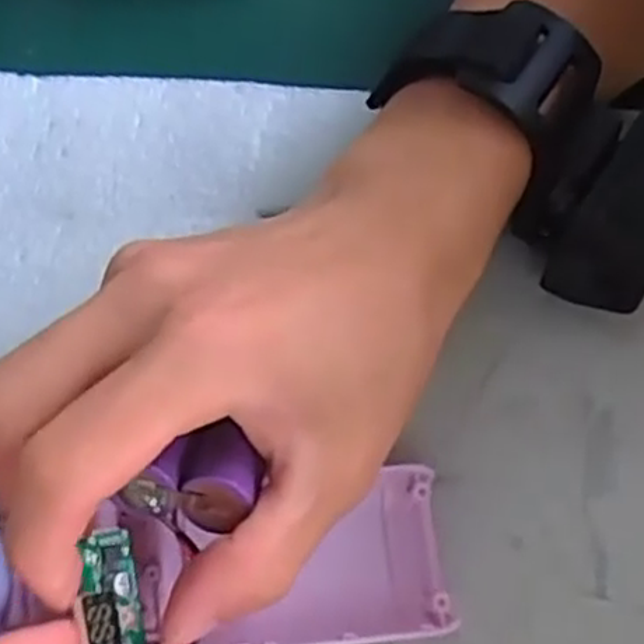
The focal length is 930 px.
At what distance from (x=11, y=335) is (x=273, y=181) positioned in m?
0.095

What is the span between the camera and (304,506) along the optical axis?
21.4cm

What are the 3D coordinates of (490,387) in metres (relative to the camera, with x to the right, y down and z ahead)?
(0.050, 0.019, 0.282)

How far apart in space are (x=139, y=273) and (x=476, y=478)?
4.71 inches

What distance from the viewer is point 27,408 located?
0.199 metres

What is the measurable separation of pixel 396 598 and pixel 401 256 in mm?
93

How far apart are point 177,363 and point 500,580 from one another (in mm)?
123

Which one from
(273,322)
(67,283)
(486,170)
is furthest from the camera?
(67,283)

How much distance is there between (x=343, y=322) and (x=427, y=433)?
0.074 m

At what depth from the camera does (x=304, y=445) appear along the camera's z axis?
21.4 cm

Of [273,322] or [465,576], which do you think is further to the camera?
[465,576]

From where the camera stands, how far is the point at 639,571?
0.265 m

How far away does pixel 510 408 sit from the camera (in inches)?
11.05

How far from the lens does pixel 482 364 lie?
285 mm

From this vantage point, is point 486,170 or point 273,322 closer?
point 273,322

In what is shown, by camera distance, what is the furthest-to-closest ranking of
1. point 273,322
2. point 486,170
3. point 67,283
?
1. point 67,283
2. point 486,170
3. point 273,322

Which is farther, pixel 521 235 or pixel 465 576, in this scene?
pixel 521 235

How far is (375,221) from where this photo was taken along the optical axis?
24.4 cm

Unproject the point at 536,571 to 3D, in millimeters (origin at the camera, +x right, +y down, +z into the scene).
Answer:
(58, 68, 264)

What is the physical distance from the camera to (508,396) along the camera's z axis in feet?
0.924

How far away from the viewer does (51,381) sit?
0.655 feet

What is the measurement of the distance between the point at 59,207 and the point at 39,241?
1.3cm

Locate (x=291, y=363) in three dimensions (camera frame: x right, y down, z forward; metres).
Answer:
(-0.007, 0.009, 0.204)
